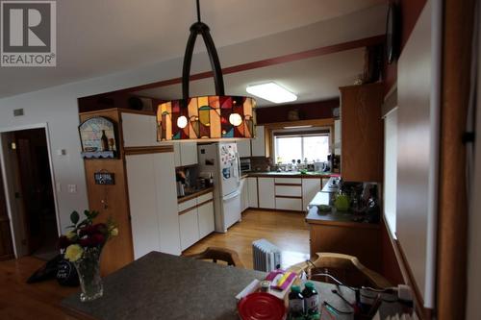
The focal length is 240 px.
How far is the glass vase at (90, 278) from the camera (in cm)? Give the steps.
Edge pixels: (86, 249), (90, 300)
Physical size ≈ 28.4 cm
Apparent size = √((90 − 86)² + (300 − 249)²) = 51 px
Depth = focal length × physical size / apparent size = 240 × 28.4 / 51 = 133.6 cm
